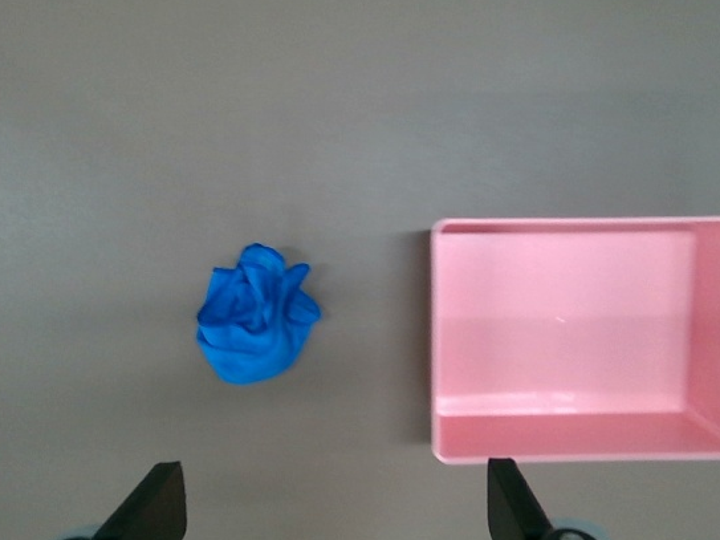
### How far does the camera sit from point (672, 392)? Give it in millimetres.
approx. 586 millimetres

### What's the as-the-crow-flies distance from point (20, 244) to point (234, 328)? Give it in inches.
approx. 10.4 inches

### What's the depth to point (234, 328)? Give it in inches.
approx. 22.1 inches

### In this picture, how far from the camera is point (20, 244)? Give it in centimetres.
approx. 58.3 centimetres

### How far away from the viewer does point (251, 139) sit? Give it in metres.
approx. 0.566 metres

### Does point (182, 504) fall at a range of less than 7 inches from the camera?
yes

